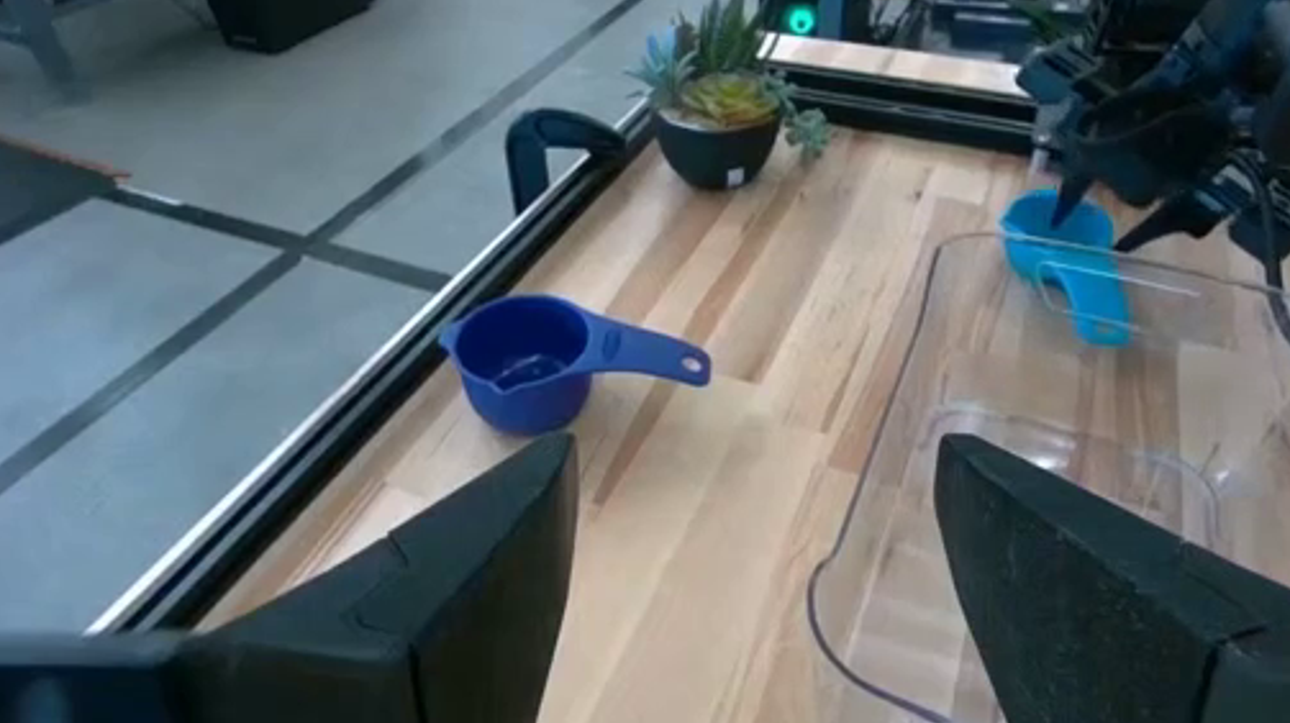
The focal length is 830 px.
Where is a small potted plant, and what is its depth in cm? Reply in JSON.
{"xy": [719, 101], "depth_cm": 60.5}
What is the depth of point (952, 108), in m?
0.729
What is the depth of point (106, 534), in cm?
148.5
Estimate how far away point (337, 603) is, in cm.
6.2
